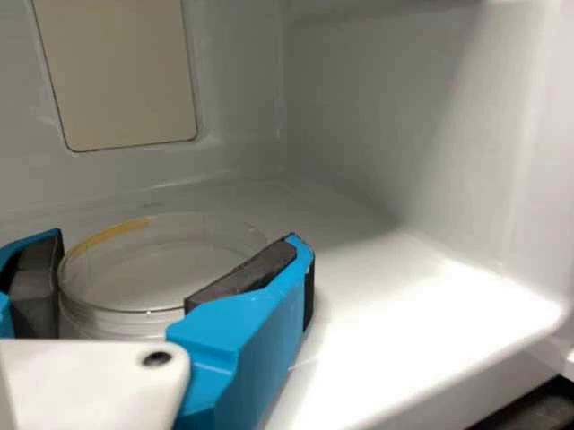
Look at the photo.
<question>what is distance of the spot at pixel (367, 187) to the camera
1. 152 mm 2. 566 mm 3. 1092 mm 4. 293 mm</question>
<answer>4.</answer>
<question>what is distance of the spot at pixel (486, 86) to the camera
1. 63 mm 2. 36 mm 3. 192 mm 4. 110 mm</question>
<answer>3.</answer>
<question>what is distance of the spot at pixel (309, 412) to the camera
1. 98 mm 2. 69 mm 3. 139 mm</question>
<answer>3.</answer>
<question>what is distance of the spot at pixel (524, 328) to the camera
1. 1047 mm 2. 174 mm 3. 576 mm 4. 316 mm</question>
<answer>2.</answer>
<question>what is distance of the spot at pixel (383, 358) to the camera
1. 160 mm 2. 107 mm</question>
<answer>1.</answer>
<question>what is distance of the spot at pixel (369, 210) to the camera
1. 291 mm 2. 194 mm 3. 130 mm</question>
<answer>1.</answer>
